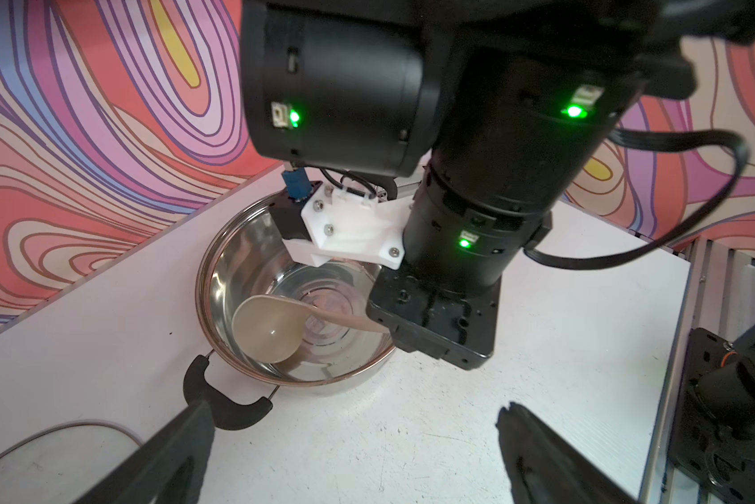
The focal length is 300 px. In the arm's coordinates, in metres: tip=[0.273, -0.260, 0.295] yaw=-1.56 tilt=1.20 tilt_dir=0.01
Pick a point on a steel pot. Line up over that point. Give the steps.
Steel pot: at (249, 266)
Where the gripper would land: (357, 501)
Gap right in the picture ≈ -0.144 m
Gap up in the picture ≈ 0.230 m
Picture right, in the arm's axes = (cos(yaw), sin(yaw)) = (cos(-1.56), sin(-1.56)) = (0.011, -1.000)
Picture up, in the arm's axes = (-sin(yaw), cos(yaw)) = (1.000, 0.011)
Move = gap right · picture right + gap up · picture up = -0.144 · (0.011, -1.000) + 0.230 · (1.000, 0.011) = (0.228, 0.147) m
Goal = tip + move = (0.273, -0.260) + (0.228, 0.147) = (0.501, -0.113) m
Distance to move = √(0.228² + 0.147²) = 0.271 m
Lined up to begin with (within 0.02 m)? 0.271 ≥ 0.02, so no
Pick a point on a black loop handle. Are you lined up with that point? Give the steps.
Black loop handle: at (234, 417)
Where the gripper would land: (357, 501)
Gap right in the picture ≈ -0.103 m
Gap up in the picture ≈ 0.045 m
Picture right, in the arm's axes = (cos(yaw), sin(yaw)) = (cos(-1.56), sin(-1.56)) = (0.011, -1.000)
Picture up, in the arm's axes = (-sin(yaw), cos(yaw)) = (1.000, 0.011)
Move = gap right · picture right + gap up · picture up = -0.103 · (0.011, -1.000) + 0.045 · (1.000, 0.011) = (0.044, 0.103) m
Goal = tip + move = (0.273, -0.260) + (0.044, 0.103) = (0.317, -0.157) m
Distance to move = √(0.044² + 0.103²) = 0.112 m
Lined up (within 0.02 m)? 0.112 ≥ 0.02, so no
